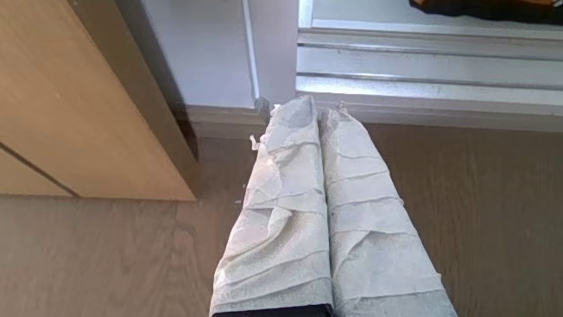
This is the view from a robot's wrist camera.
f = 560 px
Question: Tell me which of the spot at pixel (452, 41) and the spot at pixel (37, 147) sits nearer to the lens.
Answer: The spot at pixel (37, 147)

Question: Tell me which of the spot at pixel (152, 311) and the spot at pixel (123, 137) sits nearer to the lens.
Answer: The spot at pixel (123, 137)

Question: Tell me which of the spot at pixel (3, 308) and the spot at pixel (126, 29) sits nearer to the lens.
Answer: The spot at pixel (126, 29)

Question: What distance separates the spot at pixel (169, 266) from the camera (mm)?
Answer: 690 millimetres

